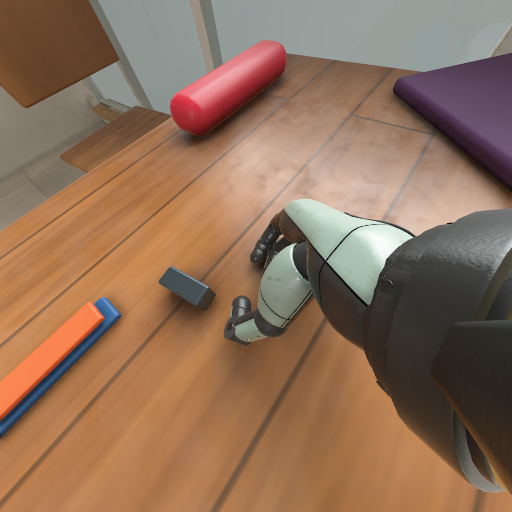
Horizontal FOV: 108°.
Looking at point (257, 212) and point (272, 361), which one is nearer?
point (272, 361)

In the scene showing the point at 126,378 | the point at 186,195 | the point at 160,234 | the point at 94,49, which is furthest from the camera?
the point at 94,49

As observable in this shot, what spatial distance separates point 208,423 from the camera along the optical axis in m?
0.141

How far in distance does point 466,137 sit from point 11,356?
556 mm

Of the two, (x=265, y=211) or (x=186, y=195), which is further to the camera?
(x=186, y=195)

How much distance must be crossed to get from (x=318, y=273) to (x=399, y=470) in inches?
6.11

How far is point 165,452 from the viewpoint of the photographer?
13.6 cm

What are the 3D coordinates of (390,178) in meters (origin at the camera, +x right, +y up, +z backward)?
(0.169, 0.097, -0.234)

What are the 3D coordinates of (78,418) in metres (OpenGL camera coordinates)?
(-0.143, -0.131, -0.151)

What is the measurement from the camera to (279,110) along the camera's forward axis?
33.5 centimetres

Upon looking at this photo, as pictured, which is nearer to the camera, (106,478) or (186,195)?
(106,478)

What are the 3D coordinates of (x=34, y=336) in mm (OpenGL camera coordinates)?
(-221, -80, -186)

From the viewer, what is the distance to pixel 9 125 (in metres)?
1.566

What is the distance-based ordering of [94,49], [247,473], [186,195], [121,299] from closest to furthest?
[247,473]
[121,299]
[186,195]
[94,49]

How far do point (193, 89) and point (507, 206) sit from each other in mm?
424

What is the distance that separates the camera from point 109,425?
0.480ft

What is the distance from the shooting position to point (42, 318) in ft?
0.637

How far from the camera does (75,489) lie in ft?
0.431

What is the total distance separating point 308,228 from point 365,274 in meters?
0.040

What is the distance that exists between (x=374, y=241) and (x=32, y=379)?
0.853ft

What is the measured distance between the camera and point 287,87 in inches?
14.63

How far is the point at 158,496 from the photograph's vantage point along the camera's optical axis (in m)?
0.126

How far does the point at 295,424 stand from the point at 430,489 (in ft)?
0.276
